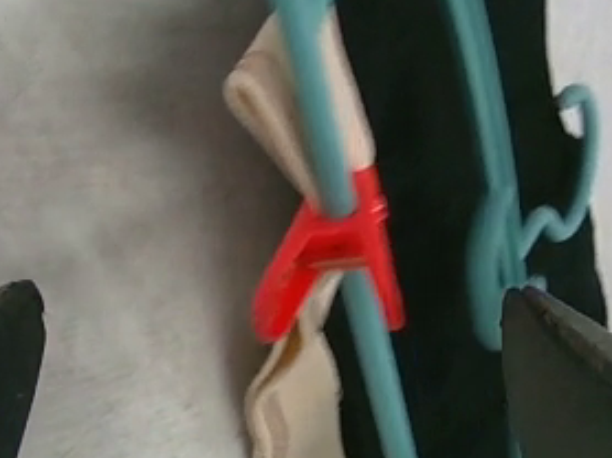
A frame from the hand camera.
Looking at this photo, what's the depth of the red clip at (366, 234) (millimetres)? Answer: 173 millimetres
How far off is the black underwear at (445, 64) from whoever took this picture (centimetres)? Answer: 27.9 centimetres
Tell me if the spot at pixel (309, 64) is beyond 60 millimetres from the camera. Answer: yes
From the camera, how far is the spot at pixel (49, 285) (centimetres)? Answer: 20.5 centimetres
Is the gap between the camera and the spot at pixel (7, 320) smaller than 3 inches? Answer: no
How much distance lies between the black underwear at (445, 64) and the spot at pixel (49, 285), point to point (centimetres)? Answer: 14.5 centimetres
